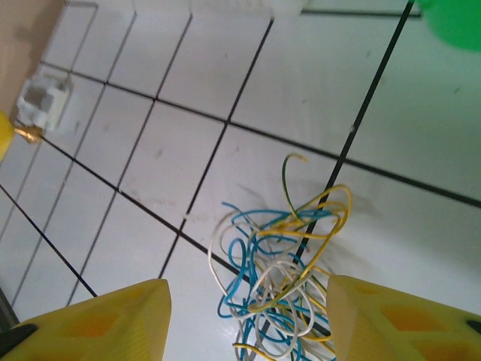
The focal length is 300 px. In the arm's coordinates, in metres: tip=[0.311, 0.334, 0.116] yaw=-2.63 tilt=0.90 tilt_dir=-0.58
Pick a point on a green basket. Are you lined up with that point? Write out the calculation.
Green basket: at (453, 19)
Spot straight below the gripper: (333, 284)
Offset right in the image: about 0.083 m
Offset up in the image: about 0.128 m
Image right, in the arm's axes = (cos(yaw), sin(yaw)) = (cos(-2.63), sin(-2.63)) = (-0.872, -0.490)
Image up, in the arm's axes = (-sin(yaw), cos(yaw)) = (0.490, -0.872)
Move = offset right * image right + offset up * image up = 0.083 * (-0.872, -0.490) + 0.128 * (0.490, -0.872) = (-0.010, -0.152) m
Goal = tip + move = (0.311, 0.334) + (-0.010, -0.152) = (0.301, 0.182) m
Length of the move = sqrt((-0.010)^2 + (-0.152)^2) = 0.152 m
Lined up (within 0.02 m)? 0.152 >= 0.02, so no
